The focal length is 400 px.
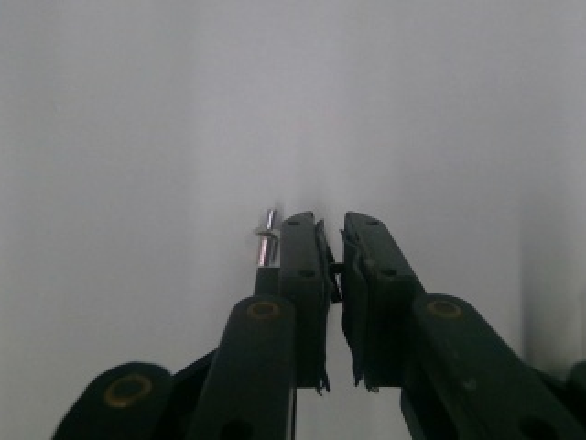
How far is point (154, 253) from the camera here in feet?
0.404

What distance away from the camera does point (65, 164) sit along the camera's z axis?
0.408 feet

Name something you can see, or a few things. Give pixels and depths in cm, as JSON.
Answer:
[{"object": "screw", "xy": [266, 241], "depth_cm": 12.0}]

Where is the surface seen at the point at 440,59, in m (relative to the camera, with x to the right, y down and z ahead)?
(0.046, -0.050, 0.123)

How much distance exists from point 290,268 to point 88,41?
10.3 cm

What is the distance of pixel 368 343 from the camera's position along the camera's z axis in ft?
0.244

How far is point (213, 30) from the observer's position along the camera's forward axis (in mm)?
124

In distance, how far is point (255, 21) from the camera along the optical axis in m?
0.124

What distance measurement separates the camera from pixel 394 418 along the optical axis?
121mm

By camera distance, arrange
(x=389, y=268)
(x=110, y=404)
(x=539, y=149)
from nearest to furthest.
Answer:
(x=110, y=404) → (x=389, y=268) → (x=539, y=149)

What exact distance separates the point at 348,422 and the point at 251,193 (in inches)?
3.01

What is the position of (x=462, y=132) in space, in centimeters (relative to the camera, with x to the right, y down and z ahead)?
(5.2, -2.7, 12.2)

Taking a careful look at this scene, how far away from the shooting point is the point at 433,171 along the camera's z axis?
4.81 inches

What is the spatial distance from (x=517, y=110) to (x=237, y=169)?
0.088m

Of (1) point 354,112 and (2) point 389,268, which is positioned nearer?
(2) point 389,268

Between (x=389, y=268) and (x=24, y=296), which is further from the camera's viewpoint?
(x=24, y=296)

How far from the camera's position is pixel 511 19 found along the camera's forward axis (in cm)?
12.3

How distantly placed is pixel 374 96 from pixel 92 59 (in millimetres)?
89
